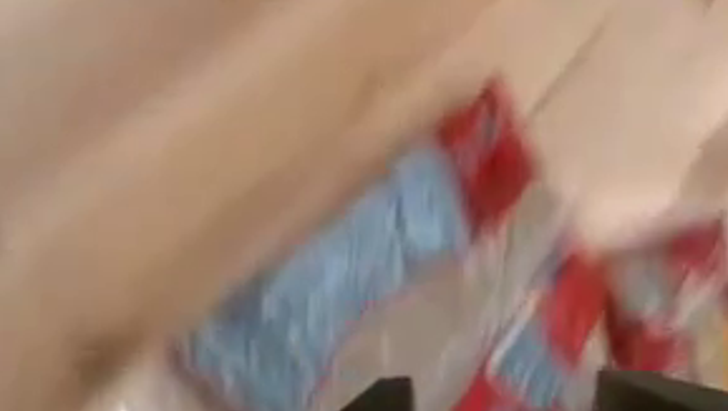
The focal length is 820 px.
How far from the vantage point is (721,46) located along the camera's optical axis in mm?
437

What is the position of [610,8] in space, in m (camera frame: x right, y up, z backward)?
(0.113, 0.089, -0.370)

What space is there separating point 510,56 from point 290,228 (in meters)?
0.126

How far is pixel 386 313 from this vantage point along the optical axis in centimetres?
26.3

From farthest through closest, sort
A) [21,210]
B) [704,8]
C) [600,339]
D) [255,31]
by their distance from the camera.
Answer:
1. [704,8]
2. [600,339]
3. [255,31]
4. [21,210]

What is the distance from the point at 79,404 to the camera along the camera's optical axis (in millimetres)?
204

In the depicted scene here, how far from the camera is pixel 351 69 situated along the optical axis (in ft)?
0.884

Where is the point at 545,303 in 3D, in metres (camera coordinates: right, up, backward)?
(0.070, -0.038, -0.309)

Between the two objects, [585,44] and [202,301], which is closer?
[202,301]

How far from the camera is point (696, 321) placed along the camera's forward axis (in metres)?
0.374

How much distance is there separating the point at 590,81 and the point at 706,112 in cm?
10.5

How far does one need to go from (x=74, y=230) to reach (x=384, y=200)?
0.321 feet

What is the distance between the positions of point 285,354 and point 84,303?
0.059 m

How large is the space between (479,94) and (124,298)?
15.5cm

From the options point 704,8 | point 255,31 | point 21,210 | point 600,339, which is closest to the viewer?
point 21,210

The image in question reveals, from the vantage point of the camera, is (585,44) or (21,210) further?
(585,44)

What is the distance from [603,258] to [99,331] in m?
0.219

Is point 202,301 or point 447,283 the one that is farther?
point 447,283

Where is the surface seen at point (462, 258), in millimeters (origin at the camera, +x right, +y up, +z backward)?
(35, -19, -288)

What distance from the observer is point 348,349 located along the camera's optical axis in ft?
0.832

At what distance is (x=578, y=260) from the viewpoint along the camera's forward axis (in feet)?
1.095

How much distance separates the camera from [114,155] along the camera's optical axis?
0.216 meters

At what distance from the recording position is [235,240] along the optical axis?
0.237 m
